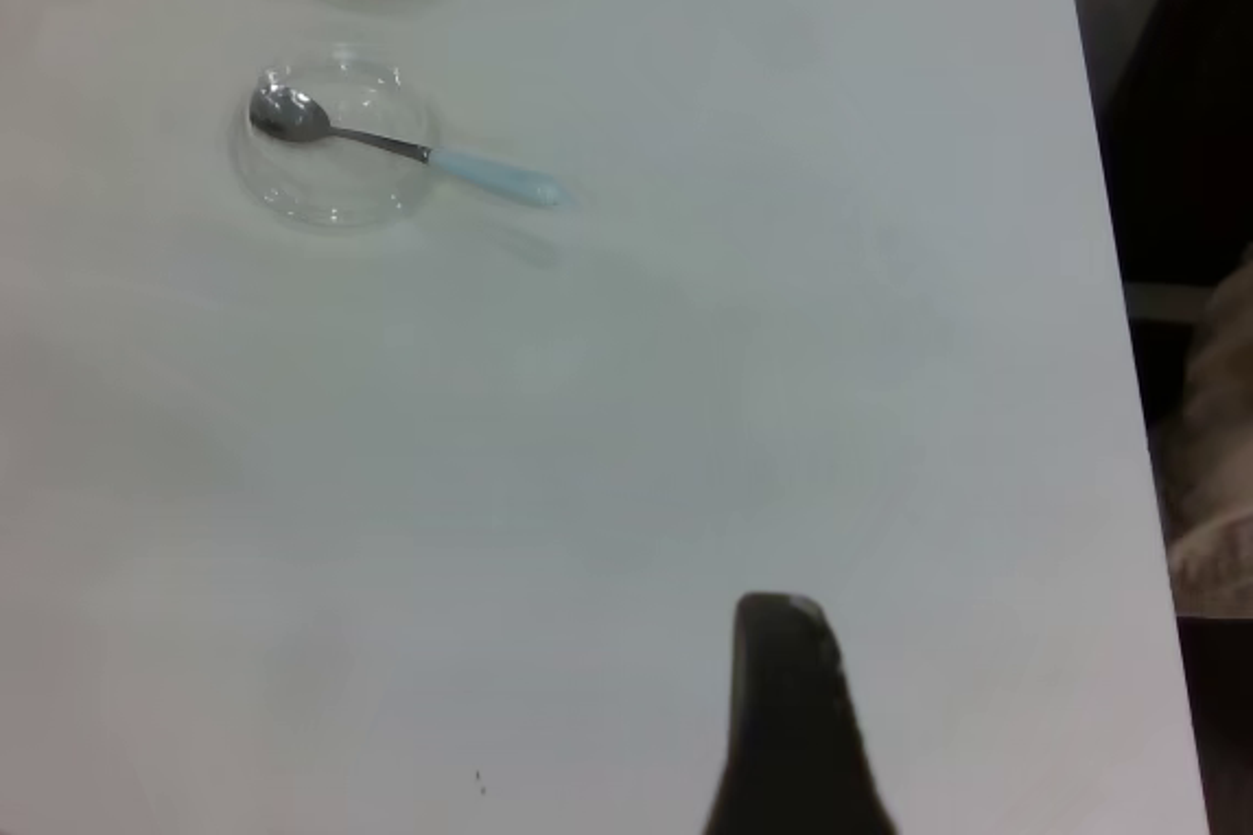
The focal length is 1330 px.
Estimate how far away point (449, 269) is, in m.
0.533
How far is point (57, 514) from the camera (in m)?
0.465
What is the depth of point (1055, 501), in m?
0.514
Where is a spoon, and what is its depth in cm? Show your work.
Position in the image: (283, 112)
Opposite edges: (250, 102), (554, 205)
Apparent size = √((554 − 250)² + (205 − 102)²) = 321 px
Real size ≈ 13.4 cm
Depth = focal length × real size ÷ apparent size = 1330 × 13.4 ÷ 321 = 55.5 cm
